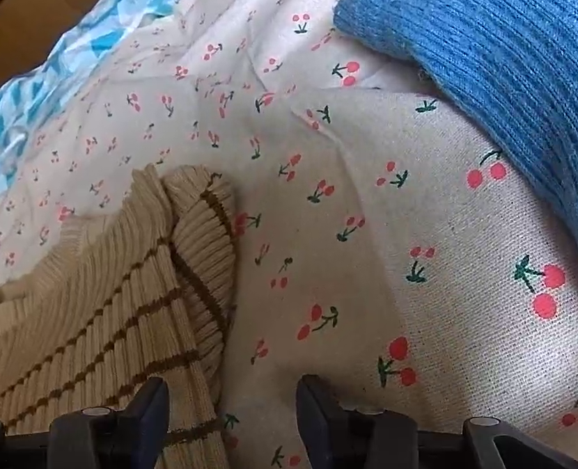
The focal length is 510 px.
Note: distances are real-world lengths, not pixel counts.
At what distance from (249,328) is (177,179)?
4.04 inches

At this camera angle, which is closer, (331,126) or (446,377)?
(446,377)

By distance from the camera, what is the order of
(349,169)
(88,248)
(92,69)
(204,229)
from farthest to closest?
(92,69)
(88,248)
(204,229)
(349,169)

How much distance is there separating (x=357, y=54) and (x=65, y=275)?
0.224 metres

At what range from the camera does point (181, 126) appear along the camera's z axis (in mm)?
337

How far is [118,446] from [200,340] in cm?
11.6

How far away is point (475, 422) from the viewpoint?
0.088 metres

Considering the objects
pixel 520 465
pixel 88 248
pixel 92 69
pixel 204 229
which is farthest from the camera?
pixel 92 69

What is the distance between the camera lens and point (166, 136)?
349mm

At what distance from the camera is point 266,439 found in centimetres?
16.9

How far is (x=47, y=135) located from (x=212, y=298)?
39.2cm

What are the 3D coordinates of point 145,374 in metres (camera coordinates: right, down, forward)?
(-0.054, 0.053, 0.189)

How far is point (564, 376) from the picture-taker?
11.6 centimetres

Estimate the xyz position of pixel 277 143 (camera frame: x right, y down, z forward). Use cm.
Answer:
(-0.5, -4.3, 24.4)

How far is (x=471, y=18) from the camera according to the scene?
13.9cm

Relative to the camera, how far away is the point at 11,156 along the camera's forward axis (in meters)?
0.721

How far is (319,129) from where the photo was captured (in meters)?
0.212

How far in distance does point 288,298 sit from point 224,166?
125 mm

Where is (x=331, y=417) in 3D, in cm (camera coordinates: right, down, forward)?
(0.9, 3.6, 9.9)

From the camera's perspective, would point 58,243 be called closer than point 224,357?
No

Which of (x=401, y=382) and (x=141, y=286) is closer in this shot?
(x=401, y=382)

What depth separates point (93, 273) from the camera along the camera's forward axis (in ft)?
0.876

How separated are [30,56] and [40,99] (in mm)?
1509
